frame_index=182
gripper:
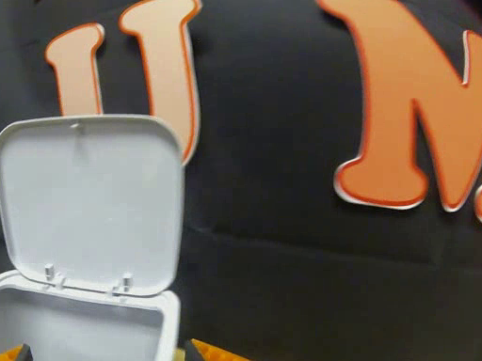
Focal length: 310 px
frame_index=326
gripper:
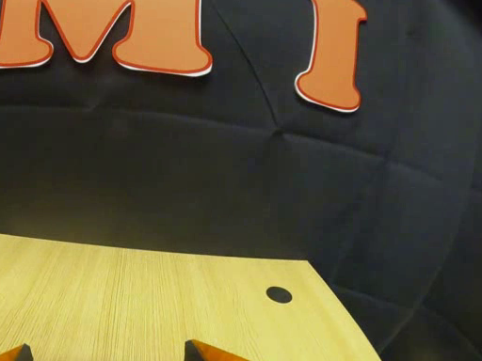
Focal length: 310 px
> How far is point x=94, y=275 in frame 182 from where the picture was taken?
Relative to the camera, point x=94, y=275 in frame 182 sits at a depth of 0.259 m.
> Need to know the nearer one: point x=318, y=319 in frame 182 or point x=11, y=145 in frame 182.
Point x=318, y=319 in frame 182 and point x=11, y=145 in frame 182 differ in depth, and the closer of them is point x=11, y=145 in frame 182.
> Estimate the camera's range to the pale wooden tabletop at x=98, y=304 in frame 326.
Along the camera's viewing axis, the pale wooden tabletop at x=98, y=304 in frame 326 is 0.360 m out.
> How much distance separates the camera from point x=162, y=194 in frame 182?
Along the camera's viewing axis, point x=162, y=194 in frame 182 is 0.260 m out.
